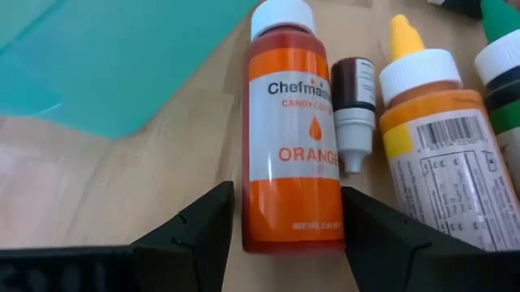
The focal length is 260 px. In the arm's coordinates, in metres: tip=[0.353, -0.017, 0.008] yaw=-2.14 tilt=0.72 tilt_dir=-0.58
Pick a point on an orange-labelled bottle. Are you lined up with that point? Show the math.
Orange-labelled bottle: at (291, 146)
Spot straight below the gripper: (286, 194)
Offset right in the image ≈ -0.001 m
Offset up in the image ≈ 0.010 m
Image right, in the arm's axes = (cos(yaw), sin(yaw)) = (cos(-2.14), sin(-2.14)) = (-0.539, -0.842)
Image up, in the arm's axes = (-sin(yaw), cos(yaw)) = (0.842, -0.539)
Move = offset right × image right + offset up × image up = -0.001 × (-0.539, -0.842) + 0.010 × (0.842, -0.539) = (0.009, -0.005) m
New position = tip + move = (0.353, -0.017) + (0.009, -0.005) = (0.362, -0.022) m
Length of the move = √(0.009² + (-0.005)²) = 0.010 m
Lined up (within 0.02 m)? 0.010 < 0.02, so yes
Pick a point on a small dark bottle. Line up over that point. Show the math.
Small dark bottle: at (353, 105)
Spot straight below the gripper: (286, 194)
Offset right in the image ≈ 0.028 m
Offset up in the image ≈ 0.033 m
Image right, in the arm's axes = (cos(yaw), sin(yaw)) = (cos(-2.14), sin(-2.14)) = (-0.539, -0.842)
Image up, in the arm's axes = (-sin(yaw), cos(yaw)) = (0.842, -0.539)
Move = offset right × image right + offset up × image up = 0.028 × (-0.539, -0.842) + 0.033 × (0.842, -0.539) = (0.013, -0.041) m
New position = tip + move = (0.353, -0.017) + (0.013, -0.041) = (0.366, -0.058) m
Length of the move = √(0.013² + (-0.041)²) = 0.043 m
Lined up before the move (within 0.02 m)? 0.043 ≥ 0.02, so no
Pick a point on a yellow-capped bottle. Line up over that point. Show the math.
Yellow-capped bottle: at (442, 154)
Spot straight below the gripper: (286, 194)
Offset right in the image ≈ 0.049 m
Offset up in the image ≈ 0.007 m
Image right, in the arm's axes = (cos(yaw), sin(yaw)) = (cos(-2.14), sin(-2.14)) = (-0.539, -0.842)
Image up, in the arm's axes = (-sin(yaw), cos(yaw)) = (0.842, -0.539)
Move = offset right × image right + offset up × image up = 0.049 × (-0.539, -0.842) + 0.007 × (0.842, -0.539) = (-0.021, -0.045) m
New position = tip + move = (0.353, -0.017) + (-0.021, -0.045) = (0.332, -0.062) m
Length of the move = √((-0.021)² + (-0.045)²) = 0.050 m
Lined up before the move (within 0.02 m)? 0.050 ≥ 0.02, so no
